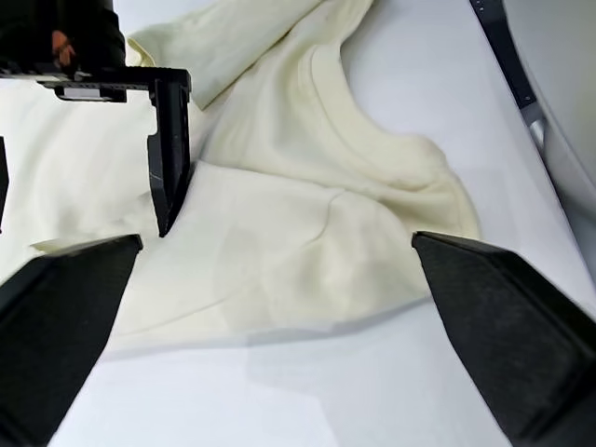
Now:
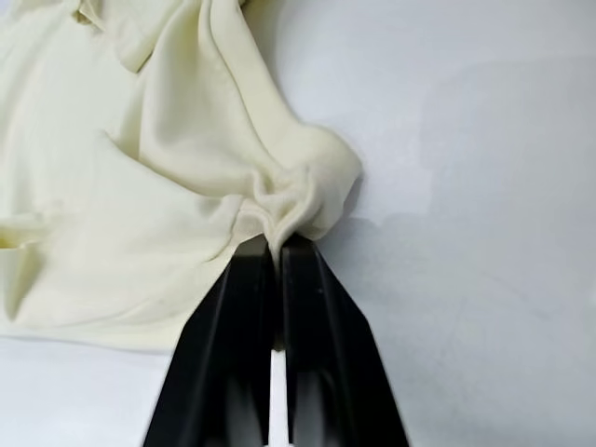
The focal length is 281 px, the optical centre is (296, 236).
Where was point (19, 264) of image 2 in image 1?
hidden
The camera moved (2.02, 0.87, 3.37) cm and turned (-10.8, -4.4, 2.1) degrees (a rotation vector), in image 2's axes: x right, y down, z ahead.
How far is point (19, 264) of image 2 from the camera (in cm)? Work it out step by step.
Same point in image 1: hidden, so can't triangulate
Estimated depth ~ 17.4 cm
